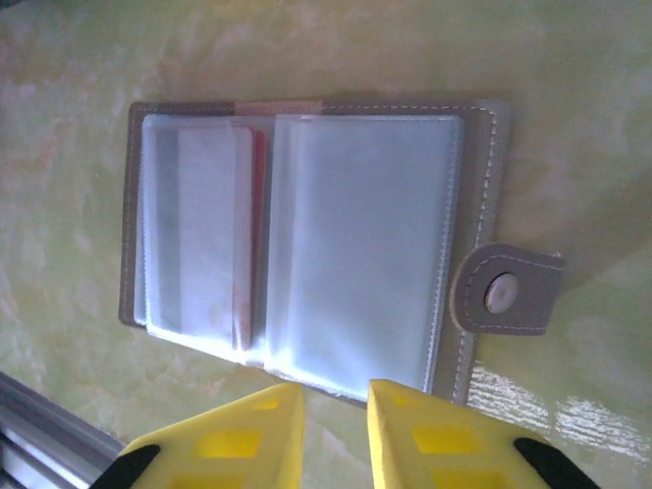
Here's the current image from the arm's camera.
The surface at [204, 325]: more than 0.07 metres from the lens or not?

yes

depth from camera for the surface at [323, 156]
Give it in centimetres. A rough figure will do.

13 centimetres

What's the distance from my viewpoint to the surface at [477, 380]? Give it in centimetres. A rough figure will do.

12 centimetres

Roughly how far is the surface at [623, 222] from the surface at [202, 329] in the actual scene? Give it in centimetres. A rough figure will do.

15 centimetres

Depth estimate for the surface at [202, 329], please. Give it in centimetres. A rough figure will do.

16 centimetres

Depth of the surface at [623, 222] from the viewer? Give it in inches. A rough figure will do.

4 inches

